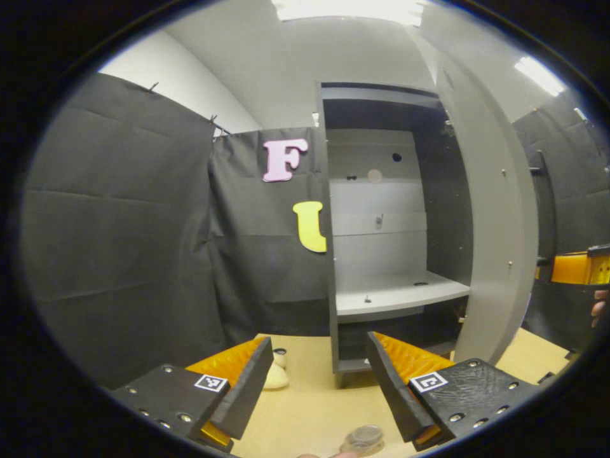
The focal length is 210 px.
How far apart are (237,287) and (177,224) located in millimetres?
514

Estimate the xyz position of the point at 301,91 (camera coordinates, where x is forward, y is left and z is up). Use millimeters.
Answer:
(1885, 79, 1830)

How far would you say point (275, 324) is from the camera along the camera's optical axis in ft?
3.409

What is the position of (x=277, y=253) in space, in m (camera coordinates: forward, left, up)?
(1.078, 0.146, -0.149)

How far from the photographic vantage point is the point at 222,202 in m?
1.112

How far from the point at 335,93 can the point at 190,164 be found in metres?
0.954

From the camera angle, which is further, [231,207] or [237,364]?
[231,207]

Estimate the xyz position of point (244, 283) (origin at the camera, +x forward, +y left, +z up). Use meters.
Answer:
(1.067, 0.340, -0.342)

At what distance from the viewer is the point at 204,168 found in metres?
1.125

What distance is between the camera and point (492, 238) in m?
0.317

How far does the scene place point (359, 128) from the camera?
69.7 centimetres

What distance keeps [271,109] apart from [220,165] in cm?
176.5

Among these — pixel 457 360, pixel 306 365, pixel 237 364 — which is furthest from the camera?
pixel 306 365

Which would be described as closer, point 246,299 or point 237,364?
point 237,364

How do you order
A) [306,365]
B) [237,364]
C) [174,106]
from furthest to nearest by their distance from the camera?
[174,106] → [306,365] → [237,364]

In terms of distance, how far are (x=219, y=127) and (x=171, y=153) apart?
1.984 feet

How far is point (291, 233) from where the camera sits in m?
1.117

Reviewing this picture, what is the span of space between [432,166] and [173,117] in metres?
1.356

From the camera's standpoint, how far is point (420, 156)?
2.164ft

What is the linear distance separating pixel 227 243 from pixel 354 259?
0.731 meters

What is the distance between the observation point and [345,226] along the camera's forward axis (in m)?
0.714

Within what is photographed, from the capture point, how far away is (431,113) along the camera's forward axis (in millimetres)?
466

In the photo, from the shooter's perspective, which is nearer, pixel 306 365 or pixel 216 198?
pixel 306 365
